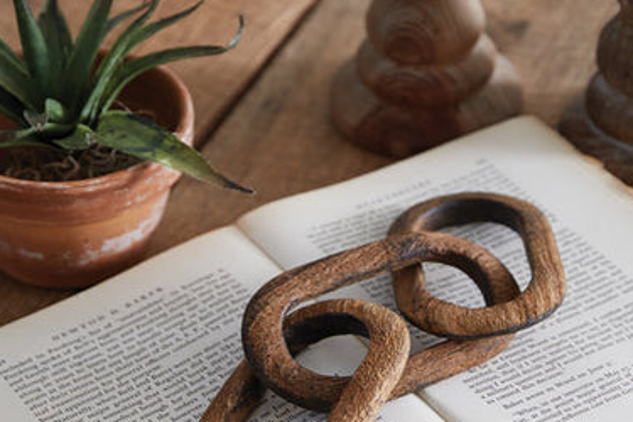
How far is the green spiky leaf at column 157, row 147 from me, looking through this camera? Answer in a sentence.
The distance between the lens and the green spiky leaf at column 157, row 147 is 84.5 centimeters.
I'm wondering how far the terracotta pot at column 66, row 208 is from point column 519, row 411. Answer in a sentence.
The actual distance between point column 519, row 411 and the terracotta pot at column 66, row 208 is close to 21.3 centimeters.
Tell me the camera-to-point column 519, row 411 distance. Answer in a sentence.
The estimated depth of point column 519, row 411 from the camera is 80.4 centimeters.
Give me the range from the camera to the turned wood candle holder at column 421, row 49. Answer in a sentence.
The range from the camera to the turned wood candle holder at column 421, row 49 is 94.1 centimeters.
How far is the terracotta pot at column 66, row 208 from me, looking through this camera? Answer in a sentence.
Along the camera's viewing axis, the terracotta pot at column 66, row 208 is 85.0 centimeters out.
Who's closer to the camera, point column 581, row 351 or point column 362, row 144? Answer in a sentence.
In the comparison between point column 581, row 351 and point column 362, row 144, the closer to the camera is point column 581, row 351.
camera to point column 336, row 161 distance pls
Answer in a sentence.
Point column 336, row 161 has a depth from the camera of 97.0 centimeters.
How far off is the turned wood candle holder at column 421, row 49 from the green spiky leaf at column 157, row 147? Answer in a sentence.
The real-world distance between the green spiky leaf at column 157, row 147 and the turned wood candle holder at column 421, row 49 is approximately 16.0 centimeters.
